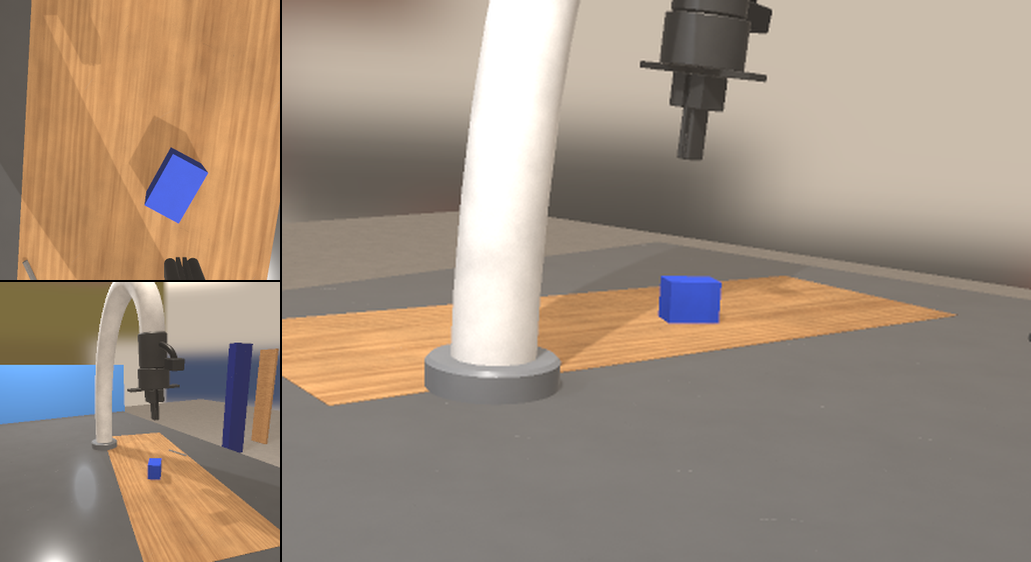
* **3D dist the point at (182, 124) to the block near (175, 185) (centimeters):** 6
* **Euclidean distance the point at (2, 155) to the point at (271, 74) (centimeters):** 25
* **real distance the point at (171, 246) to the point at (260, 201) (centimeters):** 9
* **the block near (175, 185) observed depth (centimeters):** 23
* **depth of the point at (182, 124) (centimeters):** 26
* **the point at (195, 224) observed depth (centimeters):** 27
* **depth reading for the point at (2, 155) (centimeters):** 27
